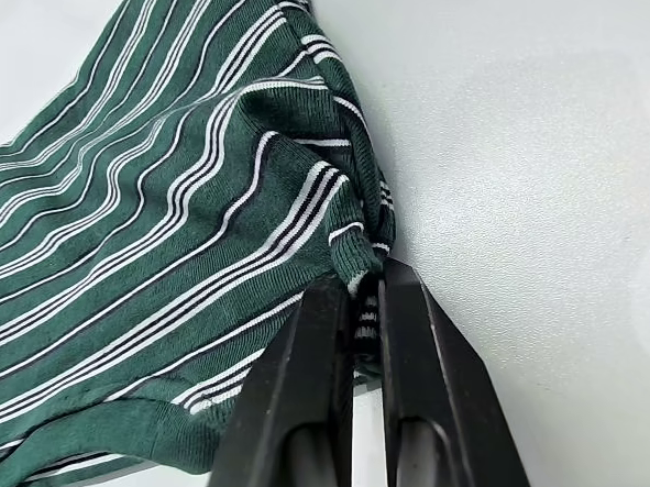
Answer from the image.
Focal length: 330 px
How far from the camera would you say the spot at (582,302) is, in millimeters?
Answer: Seen from the camera, the spot at (582,302) lies at a depth of 80 millimetres.
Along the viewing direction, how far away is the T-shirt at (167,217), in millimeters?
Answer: Along the camera's viewing axis, the T-shirt at (167,217) is 139 millimetres out.
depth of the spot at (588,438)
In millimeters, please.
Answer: From the lens, the spot at (588,438) is about 75 millimetres away.
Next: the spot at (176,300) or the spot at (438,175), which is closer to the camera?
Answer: The nearer to the camera, of the spot at (176,300) and the spot at (438,175), is the spot at (438,175).
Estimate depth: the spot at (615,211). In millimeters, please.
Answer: From the viewpoint of this photo, the spot at (615,211) is 80 millimetres away.
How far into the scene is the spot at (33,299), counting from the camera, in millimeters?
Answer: In camera coordinates, the spot at (33,299) has a depth of 178 millimetres.
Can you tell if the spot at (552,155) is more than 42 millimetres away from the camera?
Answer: yep
